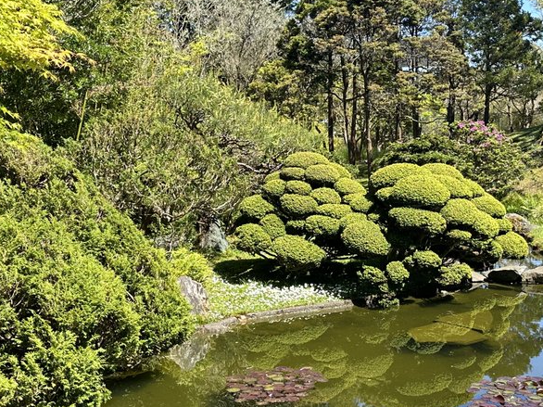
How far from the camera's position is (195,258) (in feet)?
28.6

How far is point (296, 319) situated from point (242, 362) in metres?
1.99

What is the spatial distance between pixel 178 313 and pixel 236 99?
7.75 meters

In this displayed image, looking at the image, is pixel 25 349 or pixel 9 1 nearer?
pixel 9 1

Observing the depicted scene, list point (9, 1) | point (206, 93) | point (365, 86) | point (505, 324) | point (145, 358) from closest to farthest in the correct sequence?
point (9, 1), point (145, 358), point (505, 324), point (206, 93), point (365, 86)

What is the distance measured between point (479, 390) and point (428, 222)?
12.1ft

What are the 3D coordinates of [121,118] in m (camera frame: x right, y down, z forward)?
(-2.55, -1.46, 11.30)

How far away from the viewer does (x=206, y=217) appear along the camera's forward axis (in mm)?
13028

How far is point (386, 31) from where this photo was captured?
1909cm

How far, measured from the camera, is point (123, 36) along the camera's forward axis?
41.8 ft

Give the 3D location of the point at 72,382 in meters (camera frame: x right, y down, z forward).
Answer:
(-1.77, 1.59, 5.95)

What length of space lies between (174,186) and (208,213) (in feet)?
5.53

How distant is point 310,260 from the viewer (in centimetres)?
1101

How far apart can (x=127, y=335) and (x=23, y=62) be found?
111 inches

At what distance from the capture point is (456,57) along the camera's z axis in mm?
20259

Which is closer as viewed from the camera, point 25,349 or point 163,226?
point 25,349

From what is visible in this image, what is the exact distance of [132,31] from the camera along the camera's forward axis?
12927mm

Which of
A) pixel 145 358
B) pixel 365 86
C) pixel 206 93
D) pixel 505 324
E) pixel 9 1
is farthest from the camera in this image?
pixel 365 86

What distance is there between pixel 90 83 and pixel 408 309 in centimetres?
684

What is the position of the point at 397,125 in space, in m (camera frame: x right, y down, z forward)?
(4.42, -2.72, 22.81)

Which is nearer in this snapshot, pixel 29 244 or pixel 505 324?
pixel 29 244

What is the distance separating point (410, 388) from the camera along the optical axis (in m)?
7.73

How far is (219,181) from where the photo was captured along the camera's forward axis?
12235mm
